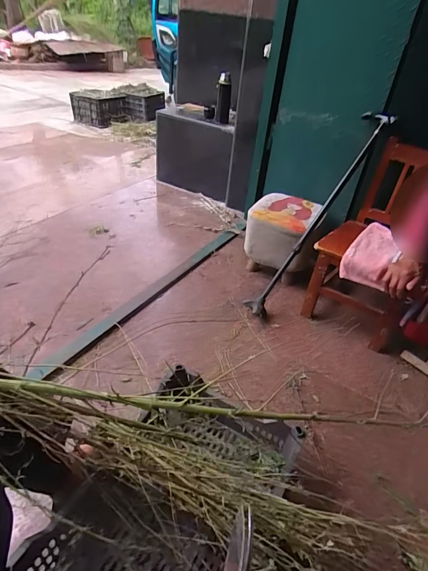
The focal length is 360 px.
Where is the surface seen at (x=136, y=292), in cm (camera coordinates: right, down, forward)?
(-24.5, 2.2, 114.1)

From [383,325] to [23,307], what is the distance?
1075mm

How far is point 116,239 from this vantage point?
1399 mm

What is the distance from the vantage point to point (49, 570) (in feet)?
2.029

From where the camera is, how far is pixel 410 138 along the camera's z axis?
1.078m

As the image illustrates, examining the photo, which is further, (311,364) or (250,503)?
(311,364)

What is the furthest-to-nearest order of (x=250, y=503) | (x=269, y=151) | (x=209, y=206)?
1. (x=209, y=206)
2. (x=269, y=151)
3. (x=250, y=503)

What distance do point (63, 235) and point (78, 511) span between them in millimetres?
1056

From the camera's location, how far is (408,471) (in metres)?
0.813

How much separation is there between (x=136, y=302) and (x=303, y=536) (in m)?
0.737

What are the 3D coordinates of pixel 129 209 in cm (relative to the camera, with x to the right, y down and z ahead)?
(-37.2, -33.3, 159.1)

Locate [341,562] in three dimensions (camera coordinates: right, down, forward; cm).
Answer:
(20.1, 43.7, 57.1)

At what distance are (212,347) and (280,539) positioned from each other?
1.721 ft

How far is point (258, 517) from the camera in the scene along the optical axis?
0.606m

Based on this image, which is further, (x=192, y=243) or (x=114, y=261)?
(x=192, y=243)

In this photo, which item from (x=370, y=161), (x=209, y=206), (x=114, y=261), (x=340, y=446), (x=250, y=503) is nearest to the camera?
(x=250, y=503)

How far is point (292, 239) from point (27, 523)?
97.1 cm

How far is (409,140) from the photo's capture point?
1.084 metres

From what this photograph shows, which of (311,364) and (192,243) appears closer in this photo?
(311,364)

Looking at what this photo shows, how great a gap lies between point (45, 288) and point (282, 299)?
781 millimetres

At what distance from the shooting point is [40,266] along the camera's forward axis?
124.2 centimetres

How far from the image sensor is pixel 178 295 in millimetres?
1172

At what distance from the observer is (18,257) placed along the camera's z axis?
1.252 meters
